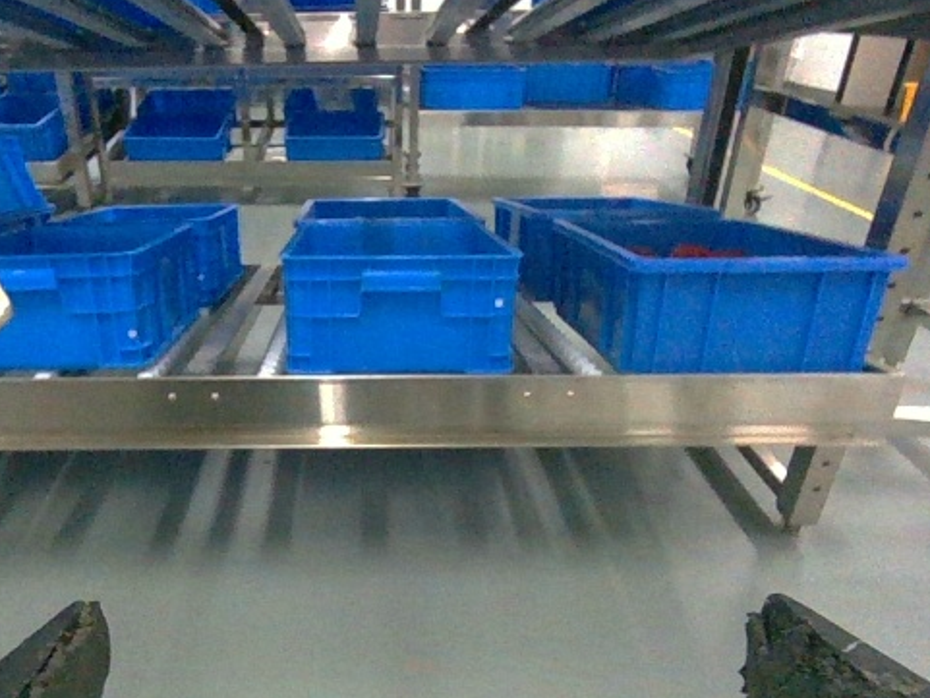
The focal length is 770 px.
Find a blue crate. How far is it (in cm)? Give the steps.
Pixel: (406, 294)
Edge pixels: (285, 295), (513, 295)
Size in pixels = 513 - 285 = 228 px
Physical size ≈ 29.7 cm
Depth = focal length × physical size / size in pixels = 770 × 29.7 / 228 = 100.3 cm
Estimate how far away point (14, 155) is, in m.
1.644
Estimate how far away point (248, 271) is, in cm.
175.7
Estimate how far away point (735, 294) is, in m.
0.963
